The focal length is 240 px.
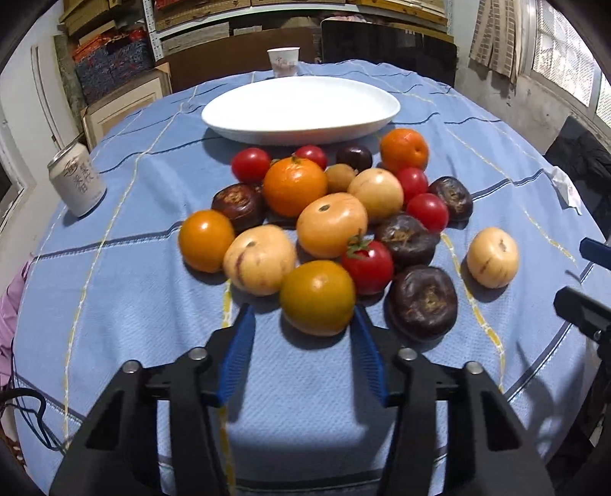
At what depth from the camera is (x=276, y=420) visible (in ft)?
0.298

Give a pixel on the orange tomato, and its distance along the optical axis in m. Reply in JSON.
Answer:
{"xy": [318, 298], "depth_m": 0.099}

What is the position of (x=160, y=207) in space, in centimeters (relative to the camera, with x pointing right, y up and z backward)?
(-13.6, 3.9, -19.0)

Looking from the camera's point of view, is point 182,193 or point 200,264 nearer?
point 200,264

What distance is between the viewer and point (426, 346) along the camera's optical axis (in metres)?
0.111

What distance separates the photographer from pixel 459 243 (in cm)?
15.3

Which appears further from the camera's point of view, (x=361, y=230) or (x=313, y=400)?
(x=361, y=230)

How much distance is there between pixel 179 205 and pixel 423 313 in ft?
0.654

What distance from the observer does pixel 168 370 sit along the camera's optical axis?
6.7 cm

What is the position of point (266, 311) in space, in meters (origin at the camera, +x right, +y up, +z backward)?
(-0.022, -0.036, -0.130)

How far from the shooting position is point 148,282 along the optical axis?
14.3cm

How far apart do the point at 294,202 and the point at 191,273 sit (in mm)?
84

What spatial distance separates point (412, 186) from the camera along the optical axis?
0.164 m

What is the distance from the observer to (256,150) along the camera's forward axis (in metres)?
0.166

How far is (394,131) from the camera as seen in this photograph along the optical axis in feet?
0.596

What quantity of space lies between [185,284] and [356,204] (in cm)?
12.0

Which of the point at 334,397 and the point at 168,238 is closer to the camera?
the point at 334,397

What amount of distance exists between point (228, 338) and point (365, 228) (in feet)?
0.313
